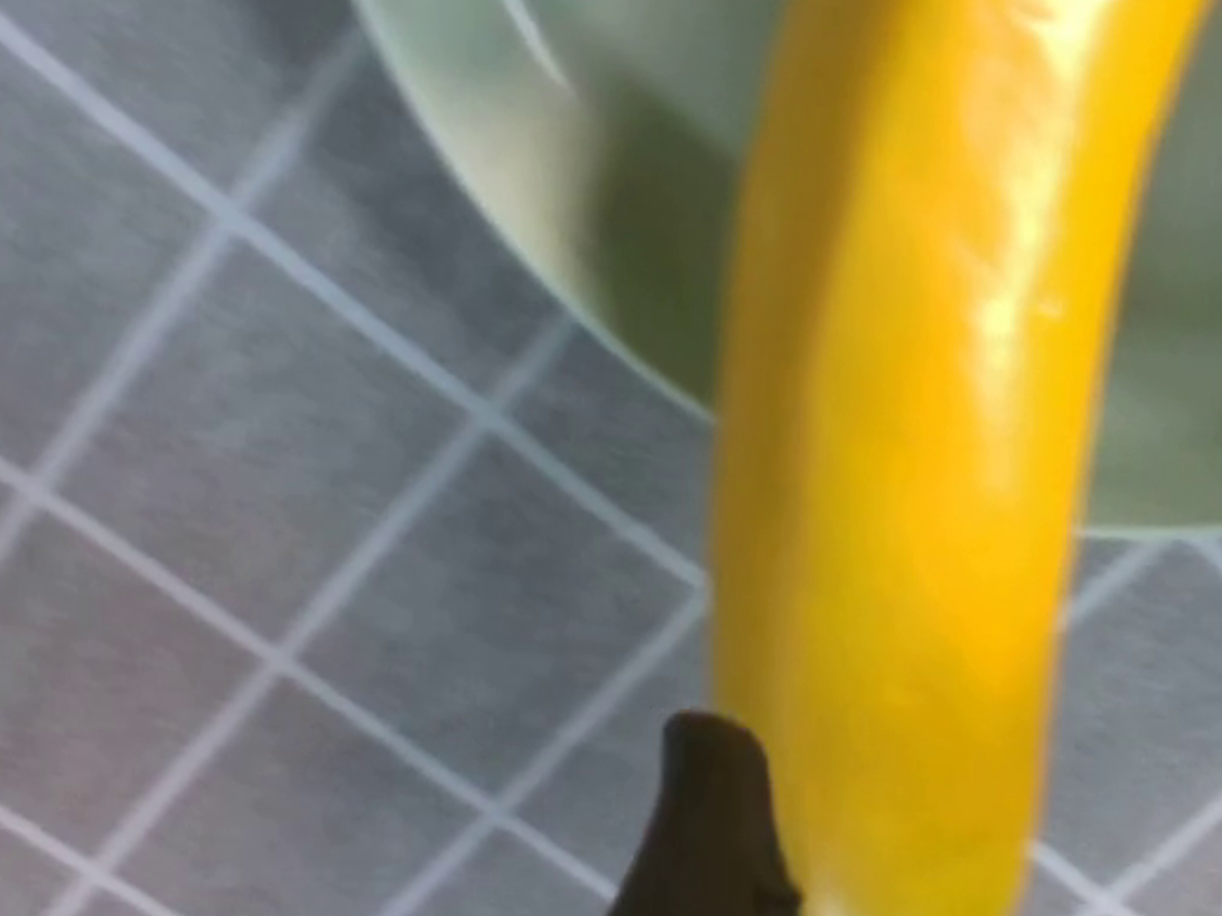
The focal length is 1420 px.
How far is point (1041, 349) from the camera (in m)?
0.123
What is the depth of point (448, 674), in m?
0.205
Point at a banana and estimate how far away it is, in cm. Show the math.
Position in the image: (905, 498)
Endpoints: (720, 433), (1079, 513)
Size in pixels = sqrt((1079 - 720)^2 + (513 - 433)^2) = 368 px
Actual size: about 3.4 cm
Depth = focal length * actual size / size in pixels = 1420 * 3.4 / 368 = 13.1 cm
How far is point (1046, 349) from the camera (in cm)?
12.3
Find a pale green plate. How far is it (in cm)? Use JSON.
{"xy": [528, 121], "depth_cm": 16.4}
